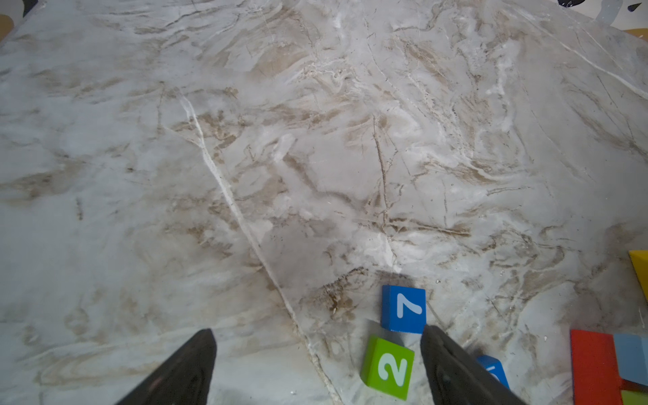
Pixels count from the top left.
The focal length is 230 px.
Can I get the width of the blue cube near (403, 300)?
3.3 cm
Estimate how far the green numbered cube near (385, 374) lies from the blue cube near (403, 300) in the physical scene.
4.9 cm
i need the depth for the blue cube near (403, 300)
17.3 cm
